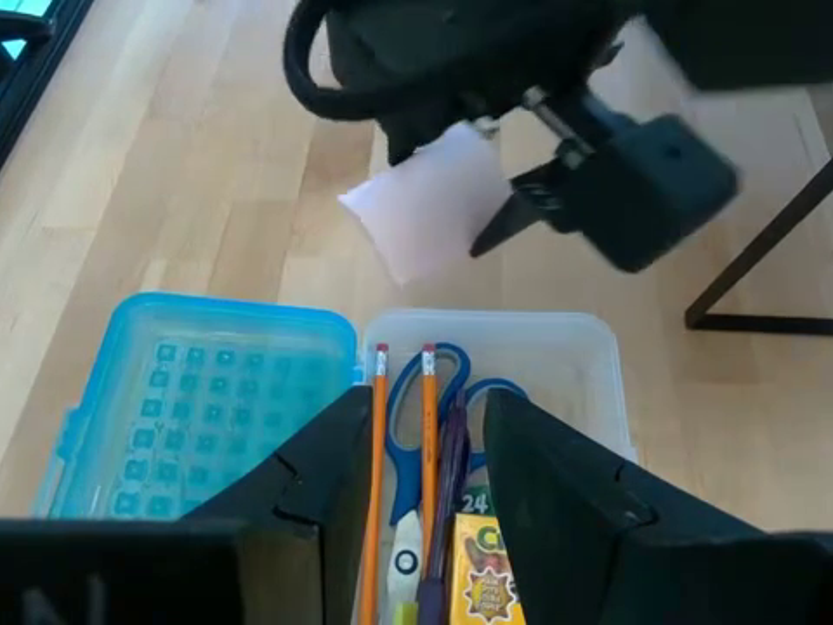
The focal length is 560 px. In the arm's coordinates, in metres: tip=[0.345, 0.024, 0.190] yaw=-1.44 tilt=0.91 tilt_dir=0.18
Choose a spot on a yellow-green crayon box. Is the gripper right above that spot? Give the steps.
Yellow-green crayon box: at (476, 598)
Where the gripper would land: (427, 563)
Offset right in the image ~ 0.020 m
Offset up in the image ~ -0.016 m
Image right, in the arm's axes = (cos(yaw), sin(yaw)) = (cos(-1.44), sin(-1.44)) = (0.130, -0.991)
Image up, in the arm's axes = (-sin(yaw), cos(yaw)) = (0.991, 0.130)
Move = offset right * image right + offset up * image up = 0.020 * (0.130, -0.991) + (-0.016) * (0.991, 0.130) = (-0.013, -0.022) m
New position = tip + move = (0.345, 0.024) + (-0.013, -0.022) = (0.332, 0.002) m
Distance to move = sqrt((-0.013)**2 + (-0.022)**2) = 0.026 m
Lined up (within 0.02 m)? 0.026 >= 0.02, so no
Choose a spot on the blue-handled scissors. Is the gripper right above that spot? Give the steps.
Blue-handled scissors: at (403, 453)
Where the gripper would land: (427, 563)
Offset right in the image ~ -0.011 m
Offset up in the image ~ 0.055 m
Image right, in the arm's axes = (cos(yaw), sin(yaw)) = (cos(-1.44), sin(-1.44)) = (0.130, -0.991)
Image up, in the arm's axes = (-sin(yaw), cos(yaw)) = (0.991, 0.130)
Move = offset right * image right + offset up * image up = -0.011 * (0.130, -0.991) + 0.055 * (0.991, 0.130) = (0.053, 0.018) m
New position = tip + move = (0.345, 0.024) + (0.053, 0.018) = (0.398, 0.042) m
Distance to move = sqrt(0.053**2 + 0.018**2) = 0.056 m
Lined up (within 0.02 m)? 0.056 >= 0.02, so no
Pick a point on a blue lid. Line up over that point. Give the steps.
Blue lid: at (219, 370)
Where the gripper would land: (427, 563)
Offset right in the image ~ -0.115 m
Offset up in the image ~ 0.105 m
Image right, in the arm's axes = (cos(yaw), sin(yaw)) = (cos(-1.44), sin(-1.44)) = (0.130, -0.991)
Image up, in the arm's axes = (-sin(yaw), cos(yaw)) = (0.991, 0.130)
Move = offset right * image right + offset up * image up = -0.115 * (0.130, -0.991) + 0.105 * (0.991, 0.130) = (0.089, 0.128) m
New position = tip + move = (0.345, 0.024) + (0.089, 0.128) = (0.434, 0.152) m
Distance to move = sqrt(0.089**2 + 0.128**2) = 0.156 m
Already lined up (within 0.02 m)? 0.156 >= 0.02, so no
